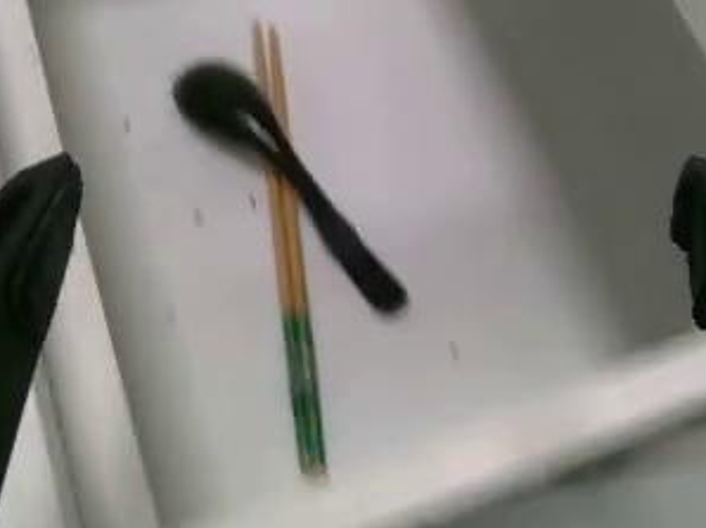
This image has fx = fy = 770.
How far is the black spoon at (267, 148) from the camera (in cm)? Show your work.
Actual size ≈ 15.3 cm
Edges: (189, 69), (402, 284)
Size in the image = √((402 - 189)² + (284 - 69)²) = 303 px
Distance = focal length · actual size / size in the image = 770 · 15.3 / 303 = 38.9 cm
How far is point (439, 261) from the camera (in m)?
0.382
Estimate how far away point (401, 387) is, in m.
0.357
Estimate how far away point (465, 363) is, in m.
0.365
